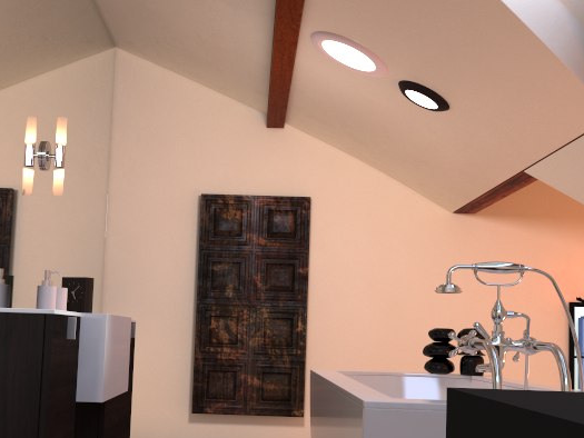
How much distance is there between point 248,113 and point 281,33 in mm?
1858

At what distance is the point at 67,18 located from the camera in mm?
4440

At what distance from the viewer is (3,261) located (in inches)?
134

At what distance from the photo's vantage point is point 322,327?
5768mm

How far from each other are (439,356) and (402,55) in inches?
53.1

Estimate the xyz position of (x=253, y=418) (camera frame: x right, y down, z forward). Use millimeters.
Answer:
(-227, 1161, 5690)

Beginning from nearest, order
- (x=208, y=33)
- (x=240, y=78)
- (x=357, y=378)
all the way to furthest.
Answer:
1. (x=357, y=378)
2. (x=208, y=33)
3. (x=240, y=78)

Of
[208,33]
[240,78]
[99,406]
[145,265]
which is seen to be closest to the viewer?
[99,406]

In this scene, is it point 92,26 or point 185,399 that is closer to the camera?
point 92,26

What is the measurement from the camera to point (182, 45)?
5.25 meters

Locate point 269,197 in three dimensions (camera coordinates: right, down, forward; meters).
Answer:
(-0.13, -0.13, 5.79)

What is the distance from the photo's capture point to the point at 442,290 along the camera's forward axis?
2607 mm

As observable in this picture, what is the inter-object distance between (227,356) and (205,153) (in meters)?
1.21

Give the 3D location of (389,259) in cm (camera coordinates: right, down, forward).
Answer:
(57, 24, 583)

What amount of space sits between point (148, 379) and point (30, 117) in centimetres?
235

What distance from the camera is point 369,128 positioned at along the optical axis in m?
5.12

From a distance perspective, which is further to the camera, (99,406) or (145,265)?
(145,265)

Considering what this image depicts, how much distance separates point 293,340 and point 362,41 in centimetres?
226

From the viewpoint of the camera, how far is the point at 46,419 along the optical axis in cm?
250

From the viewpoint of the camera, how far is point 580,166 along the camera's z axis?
3.82 m

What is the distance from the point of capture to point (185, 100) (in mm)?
5927

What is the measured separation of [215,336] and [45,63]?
220 cm

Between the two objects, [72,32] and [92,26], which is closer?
[72,32]
